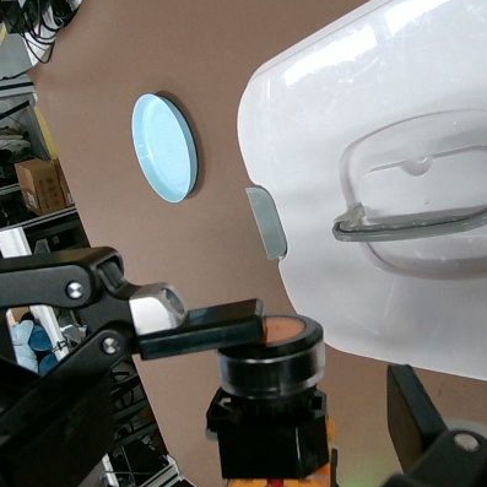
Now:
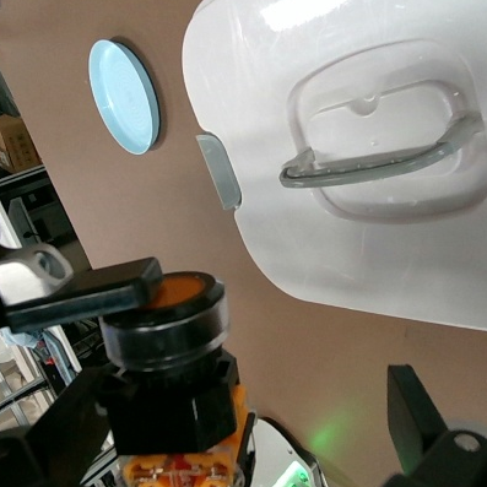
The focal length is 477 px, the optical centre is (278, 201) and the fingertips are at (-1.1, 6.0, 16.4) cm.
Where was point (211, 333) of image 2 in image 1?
[311, 370]
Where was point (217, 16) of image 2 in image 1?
[276, 80]
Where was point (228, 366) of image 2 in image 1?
[321, 401]
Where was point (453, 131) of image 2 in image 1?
out of view
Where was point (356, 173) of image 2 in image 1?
[409, 230]
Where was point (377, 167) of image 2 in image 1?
[431, 225]
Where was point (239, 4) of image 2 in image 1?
[299, 70]
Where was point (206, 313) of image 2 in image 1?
[307, 352]
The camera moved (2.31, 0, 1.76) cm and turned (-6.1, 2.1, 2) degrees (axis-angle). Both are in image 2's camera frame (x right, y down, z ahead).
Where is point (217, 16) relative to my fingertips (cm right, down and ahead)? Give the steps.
Match in image 1: (276, 80)
Lens distortion: small
With the camera's turn undone = (276, 80) rotated by (6.1, -2.1, -2) degrees = (253, 25)
Parallax in x = 253 - 217 = 36 px
Pixels from centre = 253 - 278 = -25 px
Depth = (focal length × move right - pixels from centre × move ahead) / parallax = (477 × 2.31 - (-25) × 1.76) / 36 = (1101.87 - (-44)) / 36 = 1145.87 / 36 = 31.8 cm
Right of the camera = (x - centre x) × depth / focal length = (217 - 278) × 31.8 / 477 = -4.1 cm
Down from the camera = (y - centre y) × depth / focal length = (16 - 201) × 31.8 / 477 = -12.3 cm
From the fingertips = (right, down, depth) - fingertips = (-4.1, -12.3, 31.8) - (-1.1, 6.0, 16.4) = (-3.0, -18.3, 15.4) cm
If I closed now, would that point be between the fingertips? no
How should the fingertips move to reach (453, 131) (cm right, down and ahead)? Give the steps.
Match in image 1: out of view, so can't triangulate
Depth ≈ 22.6 cm
Right of the camera = (x - centre x) × depth / focal length = (453 - 278) × 22.6 / 477 = 8.3 cm
Down from the camera = (y - centre y) × depth / focal length = (131 - 201) × 22.6 / 477 = -3.3 cm
From the fingertips = (right, down, depth) - fingertips = (8.3, -3.3, 22.6) - (-1.1, 6.0, 16.4) = (9.4, -9.3, 6.2) cm
If I closed now, would that point be between the fingertips? no
